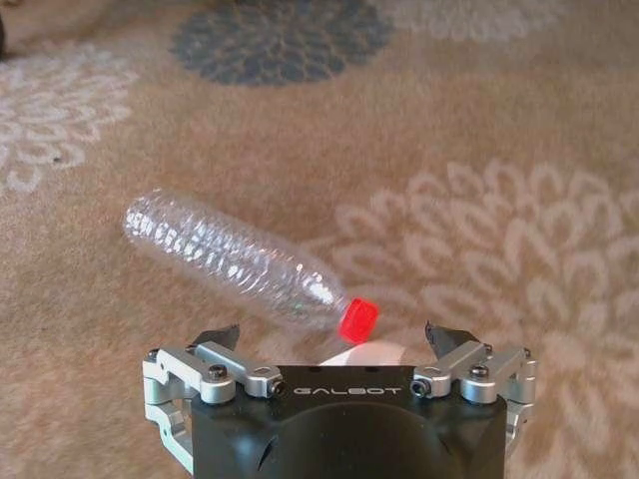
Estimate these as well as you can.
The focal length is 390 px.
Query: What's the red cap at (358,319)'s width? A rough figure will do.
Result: 25 millimeters
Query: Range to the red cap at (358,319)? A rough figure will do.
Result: 276 millimeters
